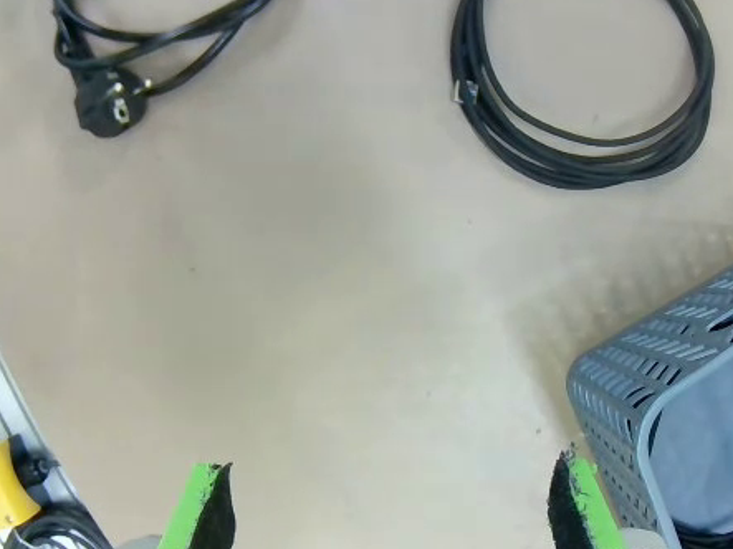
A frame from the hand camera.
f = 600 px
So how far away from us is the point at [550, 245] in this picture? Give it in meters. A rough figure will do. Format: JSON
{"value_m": 0.33}
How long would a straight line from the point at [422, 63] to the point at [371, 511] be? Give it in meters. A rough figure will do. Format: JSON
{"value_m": 0.26}
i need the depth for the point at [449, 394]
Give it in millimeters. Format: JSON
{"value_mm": 334}
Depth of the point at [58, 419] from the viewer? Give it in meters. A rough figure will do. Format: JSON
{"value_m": 0.34}
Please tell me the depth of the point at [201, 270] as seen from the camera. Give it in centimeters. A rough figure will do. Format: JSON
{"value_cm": 33}
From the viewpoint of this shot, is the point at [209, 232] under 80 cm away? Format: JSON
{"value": true}
